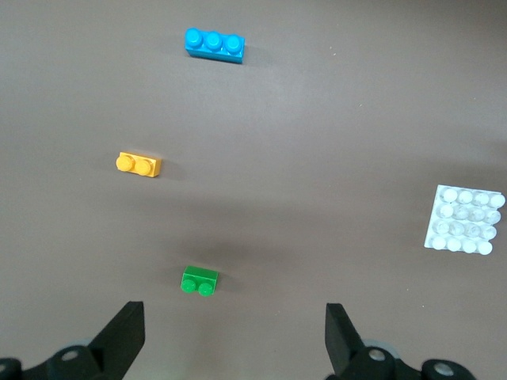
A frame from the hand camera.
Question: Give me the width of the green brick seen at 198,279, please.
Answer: about 0.063 meters

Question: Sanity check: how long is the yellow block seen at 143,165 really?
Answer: about 0.071 meters

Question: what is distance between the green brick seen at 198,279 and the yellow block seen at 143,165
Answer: about 0.228 meters

